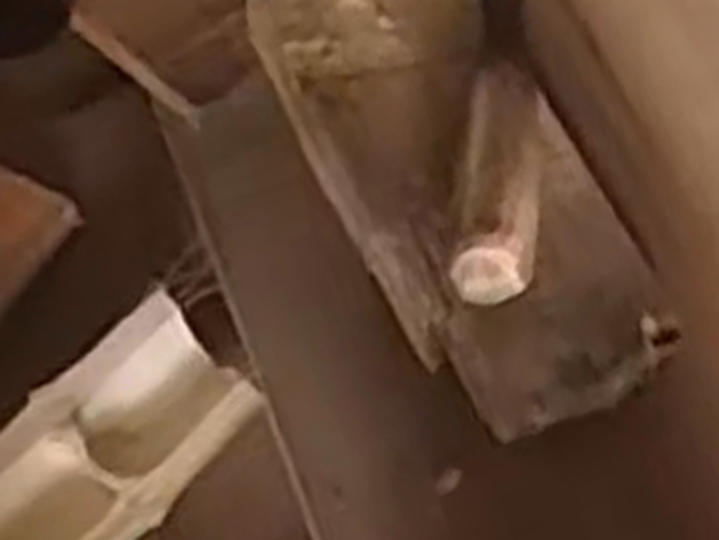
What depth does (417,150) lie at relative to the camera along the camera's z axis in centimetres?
66.3

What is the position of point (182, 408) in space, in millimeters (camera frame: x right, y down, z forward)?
(-67, 53, 654)

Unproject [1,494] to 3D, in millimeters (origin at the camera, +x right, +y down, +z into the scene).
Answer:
(-129, 81, 628)

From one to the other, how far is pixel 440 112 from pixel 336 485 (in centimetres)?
15.6

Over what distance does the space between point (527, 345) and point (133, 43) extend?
0.241 m

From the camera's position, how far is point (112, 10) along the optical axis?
0.753 metres

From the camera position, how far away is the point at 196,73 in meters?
0.728

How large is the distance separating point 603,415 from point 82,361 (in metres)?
0.194

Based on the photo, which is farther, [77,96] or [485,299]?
[77,96]

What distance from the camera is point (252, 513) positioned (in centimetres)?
64.7

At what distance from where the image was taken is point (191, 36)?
73.9 centimetres

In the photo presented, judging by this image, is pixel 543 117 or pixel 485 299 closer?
pixel 485 299

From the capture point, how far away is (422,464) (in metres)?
0.609

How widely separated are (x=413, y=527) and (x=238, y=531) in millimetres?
79

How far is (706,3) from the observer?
25.04 inches

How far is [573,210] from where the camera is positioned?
2.141 ft

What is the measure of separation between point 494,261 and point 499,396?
2.03 inches

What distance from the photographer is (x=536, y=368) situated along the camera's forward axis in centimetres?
60.6

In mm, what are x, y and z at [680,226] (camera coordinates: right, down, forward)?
(130, -17, 681)

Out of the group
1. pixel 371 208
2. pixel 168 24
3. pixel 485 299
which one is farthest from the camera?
pixel 168 24

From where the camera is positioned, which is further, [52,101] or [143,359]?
[52,101]

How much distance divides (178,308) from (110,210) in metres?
0.079

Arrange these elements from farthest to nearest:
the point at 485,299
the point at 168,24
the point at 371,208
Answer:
the point at 168,24
the point at 371,208
the point at 485,299
